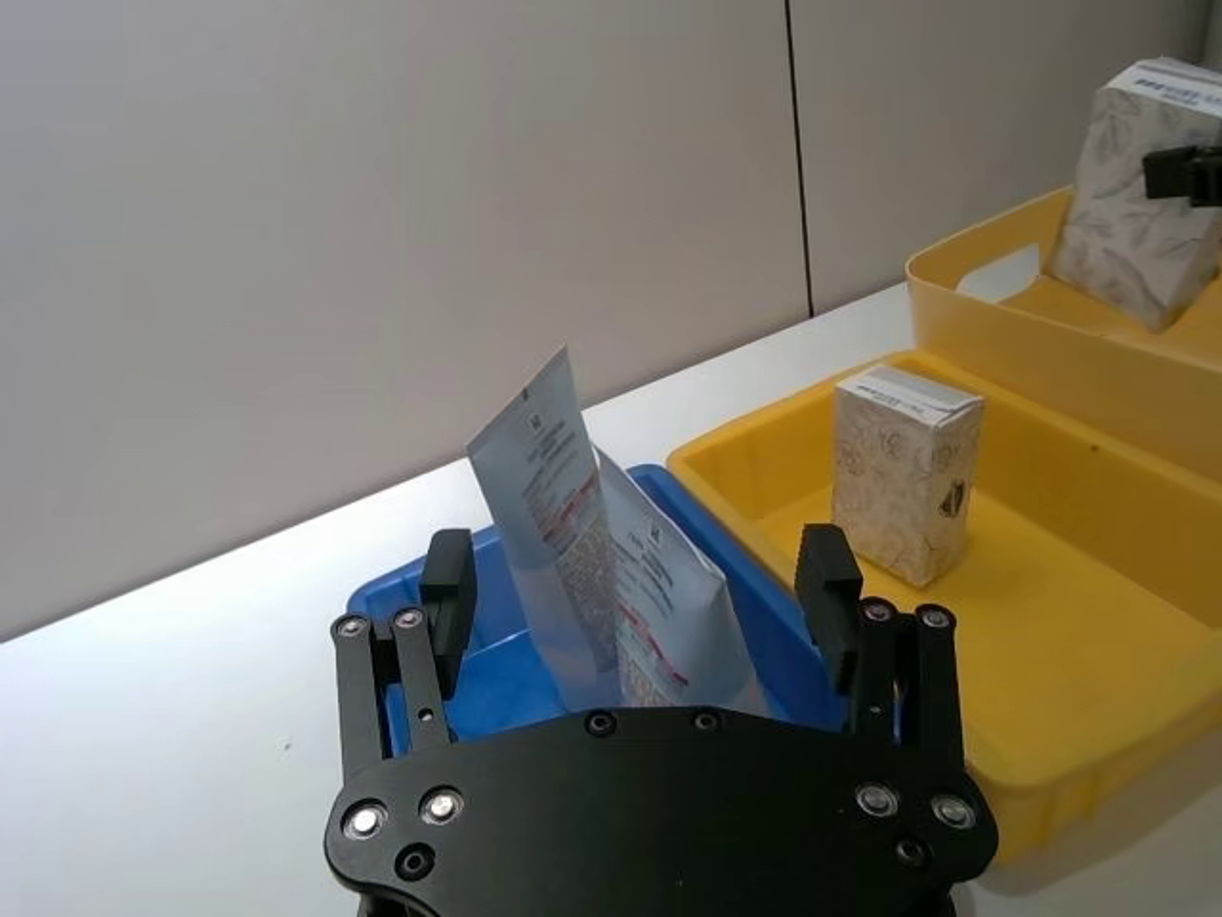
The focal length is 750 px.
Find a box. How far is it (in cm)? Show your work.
Pixel: (905, 428)
Endpoints: (834, 467), (971, 484)
Apparent span = sqrt((971 - 834)^2 + (484 - 467)^2) = 138 px
True span ≈ 6.4 cm
Depth = focal length * true span / apparent span = 750 * 6.4 / 138 = 34.8 cm
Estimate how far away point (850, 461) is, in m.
0.379
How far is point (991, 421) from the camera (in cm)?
40.1
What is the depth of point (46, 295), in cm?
41.4
